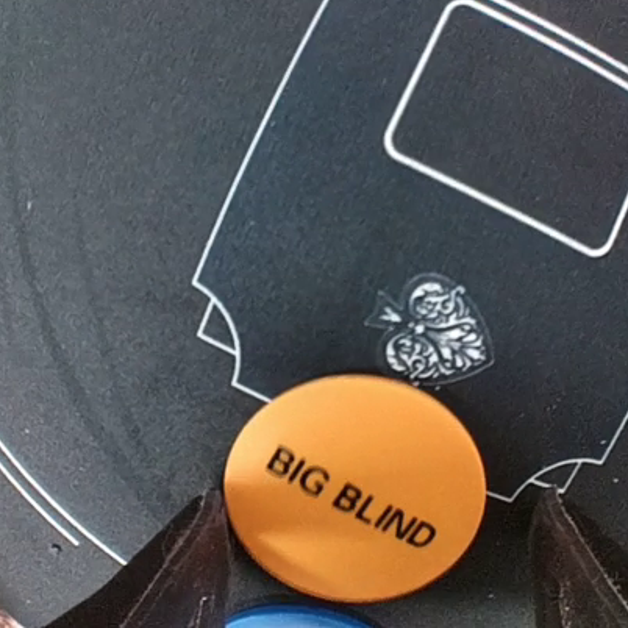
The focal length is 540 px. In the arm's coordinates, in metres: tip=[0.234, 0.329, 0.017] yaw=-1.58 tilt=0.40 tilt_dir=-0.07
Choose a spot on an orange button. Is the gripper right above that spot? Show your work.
Orange button: at (353, 478)
Spot straight below the gripper: (381, 525)
Gap right in the image ≈ -0.005 m
Gap up in the image ≈ 0.012 m
Image right, in the arm's axes = (cos(yaw), sin(yaw)) = (cos(-1.58), sin(-1.58)) = (-0.009, -1.000)
Image up, in the arm's axes = (-sin(yaw), cos(yaw)) = (1.000, -0.009)
Move = gap right * image right + gap up * image up = -0.005 * (-0.009, -1.000) + 0.012 * (1.000, -0.009) = (0.012, 0.005) m
Goal = tip + move = (0.234, 0.329) + (0.012, 0.005) = (0.246, 0.334) m
Distance to move = sqrt(0.012^2 + 0.005^2) = 0.013 m
Lined up (within 0.02 m)? 0.013 < 0.02, so yes
